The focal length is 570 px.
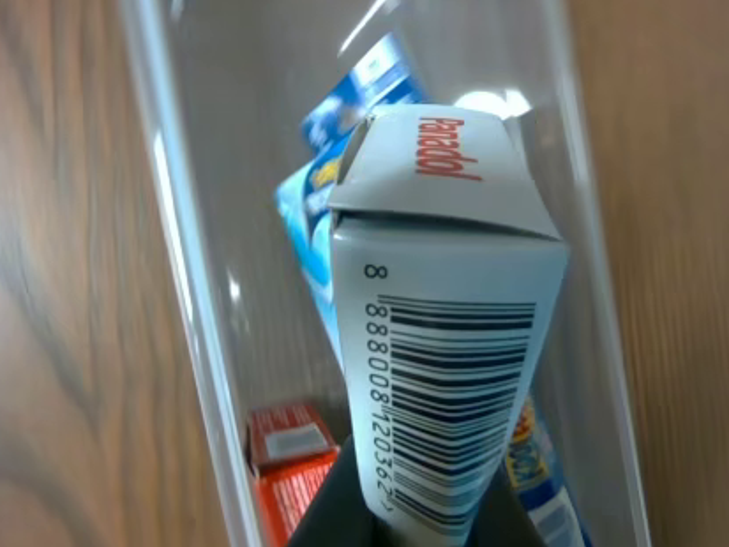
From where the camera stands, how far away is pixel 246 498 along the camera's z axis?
0.253 m

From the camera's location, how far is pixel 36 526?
0.754 ft

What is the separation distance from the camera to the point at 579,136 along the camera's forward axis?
1.006ft

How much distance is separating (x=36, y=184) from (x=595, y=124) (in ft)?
0.895

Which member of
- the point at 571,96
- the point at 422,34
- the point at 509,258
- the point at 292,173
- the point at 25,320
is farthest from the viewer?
the point at 571,96

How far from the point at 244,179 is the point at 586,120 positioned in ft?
0.620

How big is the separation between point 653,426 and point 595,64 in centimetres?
20.9

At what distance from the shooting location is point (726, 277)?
334 millimetres

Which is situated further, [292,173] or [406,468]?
[292,173]

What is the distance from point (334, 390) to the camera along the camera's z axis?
0.866ft

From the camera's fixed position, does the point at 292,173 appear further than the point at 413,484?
Yes

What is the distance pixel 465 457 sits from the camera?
0.062m

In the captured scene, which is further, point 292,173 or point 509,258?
point 292,173

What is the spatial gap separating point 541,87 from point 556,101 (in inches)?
0.47

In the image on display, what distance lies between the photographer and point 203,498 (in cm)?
24.8

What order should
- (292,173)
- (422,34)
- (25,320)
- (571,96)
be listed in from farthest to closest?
(571,96) → (422,34) → (292,173) → (25,320)

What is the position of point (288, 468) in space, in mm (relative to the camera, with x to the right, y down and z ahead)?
(-23, 60, 180)

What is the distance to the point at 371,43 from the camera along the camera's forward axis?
0.900 ft

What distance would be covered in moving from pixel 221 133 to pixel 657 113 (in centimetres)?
24.7

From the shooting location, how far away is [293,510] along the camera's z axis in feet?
0.578

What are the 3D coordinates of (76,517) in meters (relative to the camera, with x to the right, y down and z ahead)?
(-0.112, 0.096, 0.234)

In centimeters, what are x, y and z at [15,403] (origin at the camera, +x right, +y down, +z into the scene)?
(-13.3, 5.0, 23.0)

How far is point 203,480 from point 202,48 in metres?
0.185
